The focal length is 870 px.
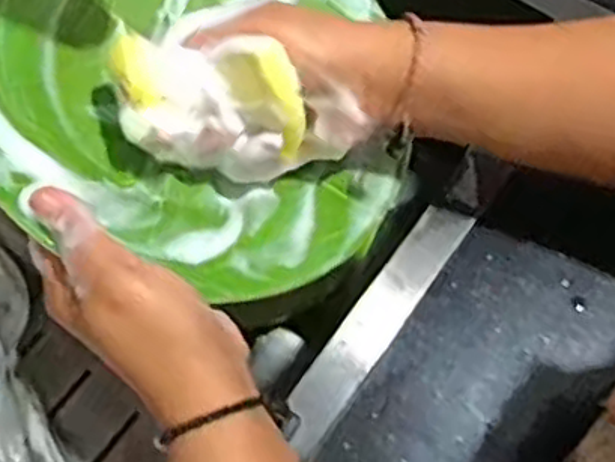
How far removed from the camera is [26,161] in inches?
15.47

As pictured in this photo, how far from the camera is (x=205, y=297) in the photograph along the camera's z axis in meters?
0.40

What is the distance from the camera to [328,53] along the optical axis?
0.41m

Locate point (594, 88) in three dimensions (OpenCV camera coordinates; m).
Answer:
(0.130, -0.066, 0.397)

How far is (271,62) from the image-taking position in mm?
384

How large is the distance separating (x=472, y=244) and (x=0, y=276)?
260mm

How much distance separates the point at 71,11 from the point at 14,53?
0.143 ft

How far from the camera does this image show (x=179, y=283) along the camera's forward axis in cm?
37.6

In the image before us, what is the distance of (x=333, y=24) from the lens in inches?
16.14

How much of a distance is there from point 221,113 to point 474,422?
0.19 m

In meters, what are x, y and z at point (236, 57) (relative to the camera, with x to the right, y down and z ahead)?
(-0.032, -0.078, 0.384)

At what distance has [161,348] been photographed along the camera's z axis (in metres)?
0.36

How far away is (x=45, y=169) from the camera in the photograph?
39.7 cm

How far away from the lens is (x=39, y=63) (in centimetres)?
42.0

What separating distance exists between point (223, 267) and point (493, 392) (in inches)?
5.72

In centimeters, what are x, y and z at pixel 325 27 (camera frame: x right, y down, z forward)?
(0.8, -9.7, 40.9)
